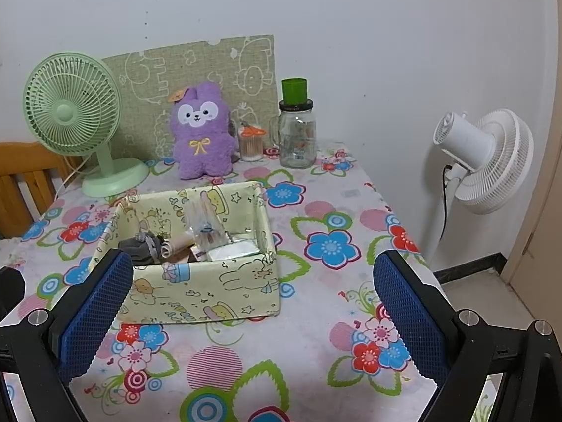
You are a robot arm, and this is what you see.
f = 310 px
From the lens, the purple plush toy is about 0.649m away.
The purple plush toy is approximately 0.124m in width.
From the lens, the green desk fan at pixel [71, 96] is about 0.482m away.
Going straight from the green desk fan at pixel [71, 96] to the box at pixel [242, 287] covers 0.452m.
